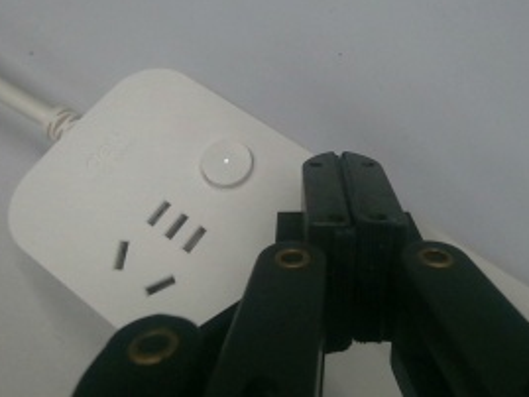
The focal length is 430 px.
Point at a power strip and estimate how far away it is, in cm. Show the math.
Location: (150, 199)
Endpoints: (87, 304), (222, 101)
Apparent span = √((222 - 87)² + (304 - 101)²) = 244 px
Actual span ≈ 6.6 cm
Distance from the camera = focal length · actual span / apparent span = 430 · 6.6 / 244 = 11.6 cm
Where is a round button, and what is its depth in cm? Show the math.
Location: (227, 156)
Endpoints: (201, 163), (252, 163)
Apparent span = 252 - 201 = 51 px
Actual span ≈ 1.4 cm
Distance from the camera = focal length · actual span / apparent span = 430 · 1.4 / 51 = 11.8 cm
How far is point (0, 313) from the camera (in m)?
0.14
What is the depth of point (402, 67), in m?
0.17
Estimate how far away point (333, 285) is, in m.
0.07
